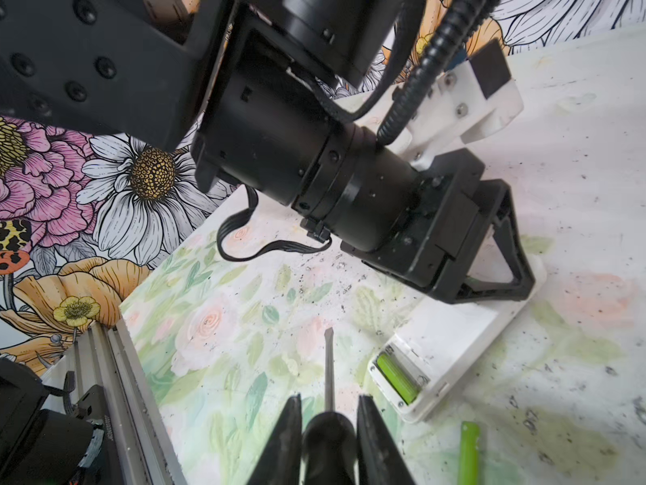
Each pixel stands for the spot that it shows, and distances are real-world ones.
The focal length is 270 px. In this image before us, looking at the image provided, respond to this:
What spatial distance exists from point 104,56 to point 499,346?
25.1 cm

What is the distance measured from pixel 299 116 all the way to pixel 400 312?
0.180 metres

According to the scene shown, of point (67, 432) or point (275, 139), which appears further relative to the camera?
point (67, 432)

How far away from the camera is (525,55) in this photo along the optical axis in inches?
17.47

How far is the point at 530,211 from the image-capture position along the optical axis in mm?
249

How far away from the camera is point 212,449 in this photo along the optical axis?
0.242m

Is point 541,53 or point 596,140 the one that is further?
point 541,53

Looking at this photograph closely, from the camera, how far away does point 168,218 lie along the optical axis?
615 mm

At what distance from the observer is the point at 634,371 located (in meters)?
0.148

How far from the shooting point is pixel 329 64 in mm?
117

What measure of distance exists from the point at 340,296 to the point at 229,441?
0.161 meters

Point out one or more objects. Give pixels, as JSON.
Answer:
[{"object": "screwdriver", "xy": [329, 369]}]

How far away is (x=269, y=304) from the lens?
0.336 metres

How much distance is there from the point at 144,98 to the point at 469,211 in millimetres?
140

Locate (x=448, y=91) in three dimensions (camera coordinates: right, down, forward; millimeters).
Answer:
(78, -87, 171)

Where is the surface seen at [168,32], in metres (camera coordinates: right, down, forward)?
(-0.056, -0.071, 0.103)

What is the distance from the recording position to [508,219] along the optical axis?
0.469 feet

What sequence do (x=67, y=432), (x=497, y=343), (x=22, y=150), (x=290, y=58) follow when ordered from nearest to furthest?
1. (x=290, y=58)
2. (x=497, y=343)
3. (x=67, y=432)
4. (x=22, y=150)
